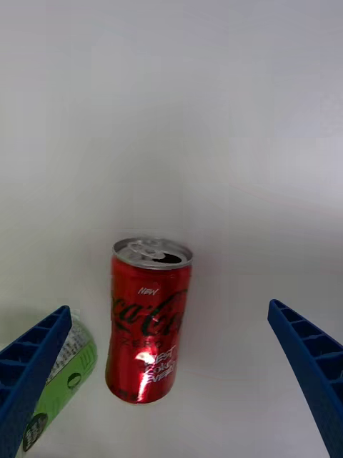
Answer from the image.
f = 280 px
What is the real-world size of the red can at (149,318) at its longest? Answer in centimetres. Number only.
11.2
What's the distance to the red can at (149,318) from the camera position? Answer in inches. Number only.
6.5
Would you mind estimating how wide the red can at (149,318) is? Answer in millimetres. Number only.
45
